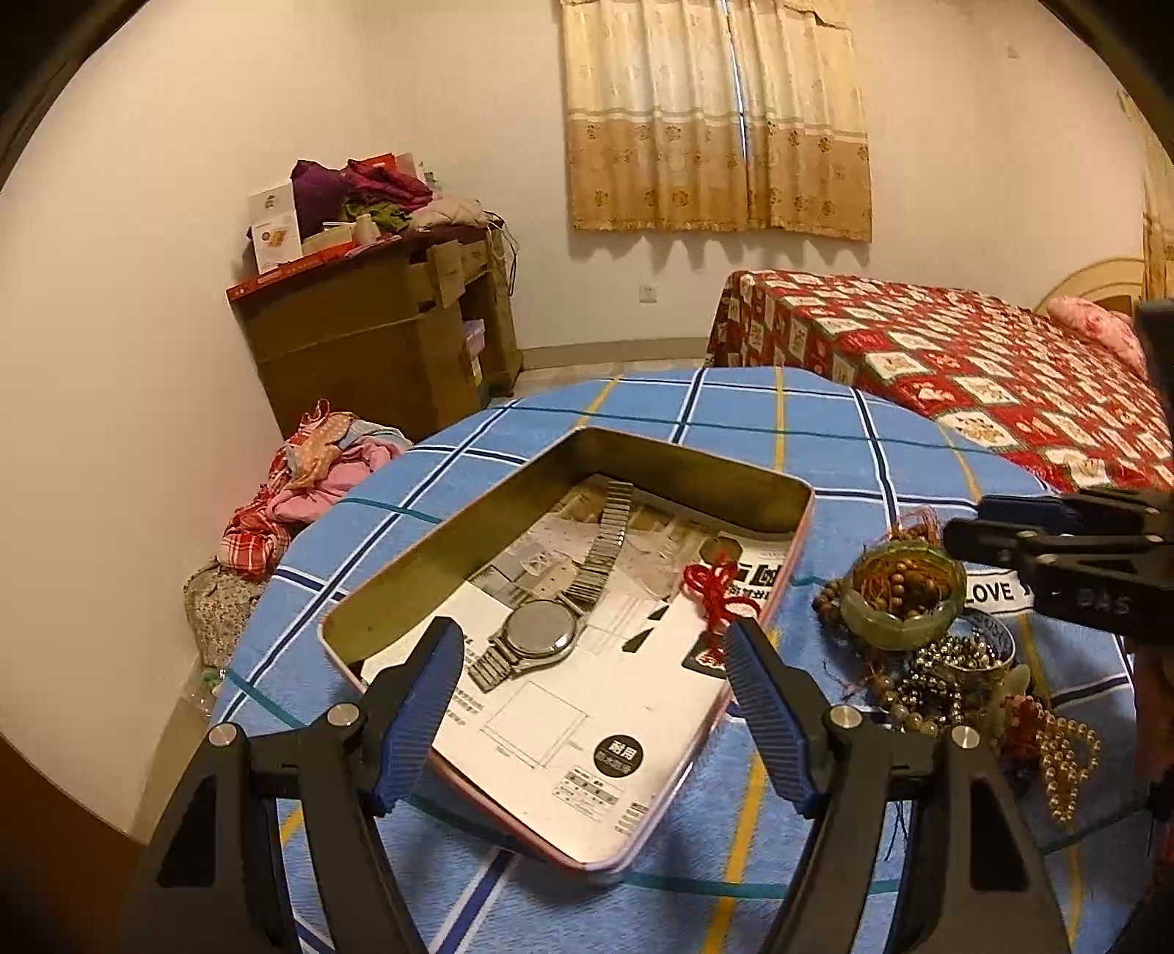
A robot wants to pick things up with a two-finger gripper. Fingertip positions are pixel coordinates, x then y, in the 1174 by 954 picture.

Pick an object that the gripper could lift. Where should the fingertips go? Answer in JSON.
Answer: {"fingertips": [[605, 801], [642, 905]]}

